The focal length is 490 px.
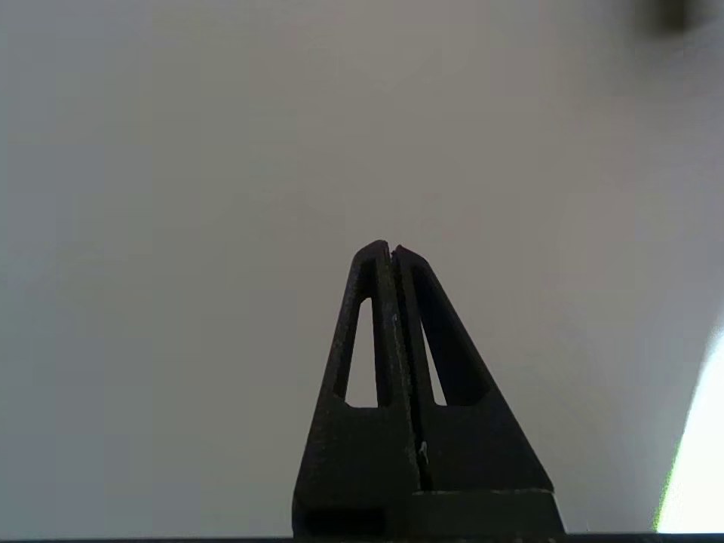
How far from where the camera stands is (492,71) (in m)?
0.271

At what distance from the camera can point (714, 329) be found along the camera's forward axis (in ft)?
1.445

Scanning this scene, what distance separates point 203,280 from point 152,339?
59mm

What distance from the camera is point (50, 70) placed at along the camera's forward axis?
0.776ft

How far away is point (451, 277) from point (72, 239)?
24.3 centimetres

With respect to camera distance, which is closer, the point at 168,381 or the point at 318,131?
the point at 318,131

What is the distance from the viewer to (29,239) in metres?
0.278

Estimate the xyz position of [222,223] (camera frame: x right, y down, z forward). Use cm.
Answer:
(-8.3, -2.8, 29.1)

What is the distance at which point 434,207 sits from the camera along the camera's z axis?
313 mm

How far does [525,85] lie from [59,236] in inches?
11.07

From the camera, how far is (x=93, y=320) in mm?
311

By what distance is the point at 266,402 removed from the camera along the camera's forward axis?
38.8 cm

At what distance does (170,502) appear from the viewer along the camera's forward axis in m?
0.441

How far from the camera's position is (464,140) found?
0.952 feet

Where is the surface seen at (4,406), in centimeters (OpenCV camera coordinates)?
(-24.6, 9.3, 32.6)

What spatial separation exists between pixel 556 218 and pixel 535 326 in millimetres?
97

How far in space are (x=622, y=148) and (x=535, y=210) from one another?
0.064 m

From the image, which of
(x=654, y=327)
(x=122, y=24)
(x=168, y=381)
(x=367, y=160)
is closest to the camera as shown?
(x=122, y=24)

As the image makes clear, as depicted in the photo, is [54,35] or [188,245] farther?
[188,245]

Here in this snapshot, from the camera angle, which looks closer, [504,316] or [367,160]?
[367,160]

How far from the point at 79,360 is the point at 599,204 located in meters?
0.366

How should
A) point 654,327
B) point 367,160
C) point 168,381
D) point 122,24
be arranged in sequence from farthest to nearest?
point 654,327
point 168,381
point 367,160
point 122,24

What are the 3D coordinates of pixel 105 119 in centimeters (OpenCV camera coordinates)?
(-13.2, -7.8, 24.8)
